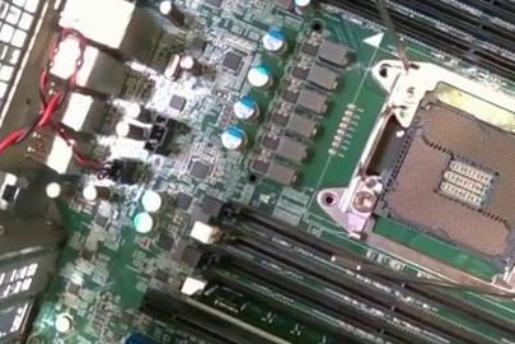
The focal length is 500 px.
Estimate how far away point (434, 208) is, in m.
0.201
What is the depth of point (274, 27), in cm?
20.4
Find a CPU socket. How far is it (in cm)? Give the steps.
Location: (468, 166)
Endpoints: (428, 271), (508, 94)
Size in the image = sqrt((508 - 428)**2 + (271 - 94)**2) = 194 px
Actual size ~ 7.8 cm
Distance from the camera = focal length * actual size / size in the image = 500 * 7.8 / 194 = 20.1 cm
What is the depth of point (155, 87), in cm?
20.8
